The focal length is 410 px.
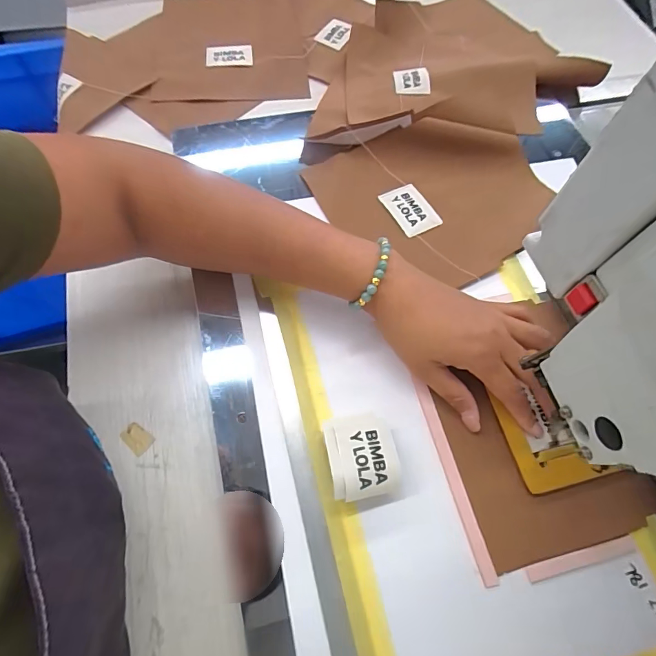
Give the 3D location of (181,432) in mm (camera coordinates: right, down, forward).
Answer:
(-119, 85, 333)

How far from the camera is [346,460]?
286 millimetres

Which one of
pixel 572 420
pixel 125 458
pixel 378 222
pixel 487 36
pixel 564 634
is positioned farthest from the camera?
pixel 487 36

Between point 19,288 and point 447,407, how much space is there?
0.397 meters

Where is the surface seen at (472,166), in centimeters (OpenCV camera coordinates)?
(15.1, -16.9, 42.7)

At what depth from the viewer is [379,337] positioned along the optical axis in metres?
0.353

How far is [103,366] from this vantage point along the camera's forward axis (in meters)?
0.350

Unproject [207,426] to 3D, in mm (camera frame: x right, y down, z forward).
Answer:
(-99, 81, 337)

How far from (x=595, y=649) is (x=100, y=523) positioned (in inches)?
12.52

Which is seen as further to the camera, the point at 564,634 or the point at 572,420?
the point at 564,634

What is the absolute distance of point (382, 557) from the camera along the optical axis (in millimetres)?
282

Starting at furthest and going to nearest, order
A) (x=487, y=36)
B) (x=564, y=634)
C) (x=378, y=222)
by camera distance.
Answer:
(x=487, y=36)
(x=378, y=222)
(x=564, y=634)

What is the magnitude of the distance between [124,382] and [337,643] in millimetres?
252

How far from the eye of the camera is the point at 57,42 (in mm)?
582

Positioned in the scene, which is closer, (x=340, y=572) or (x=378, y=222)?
(x=340, y=572)

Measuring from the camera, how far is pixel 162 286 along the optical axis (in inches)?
15.07

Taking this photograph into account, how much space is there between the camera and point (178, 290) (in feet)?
1.254

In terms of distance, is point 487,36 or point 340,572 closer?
point 340,572

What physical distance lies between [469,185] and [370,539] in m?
0.347

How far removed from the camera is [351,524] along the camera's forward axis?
29.0 cm

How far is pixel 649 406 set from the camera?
0.618 feet

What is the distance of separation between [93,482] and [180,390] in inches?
4.63

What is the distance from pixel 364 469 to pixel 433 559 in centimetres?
7.9
